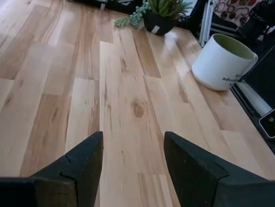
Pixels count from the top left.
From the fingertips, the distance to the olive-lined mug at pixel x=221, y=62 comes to 34.9 cm.
